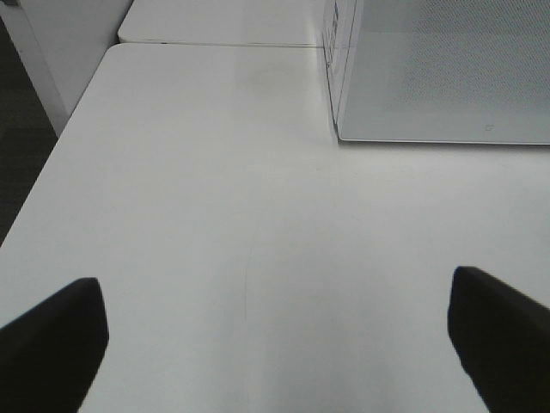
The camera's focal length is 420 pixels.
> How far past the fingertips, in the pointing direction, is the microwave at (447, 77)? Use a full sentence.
The forward offset of the microwave at (447, 77) from the gripper's fingertips along the tool axis is 372 mm.
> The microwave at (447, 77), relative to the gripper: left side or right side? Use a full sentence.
Relative to the gripper, the microwave at (447, 77) is on the right.
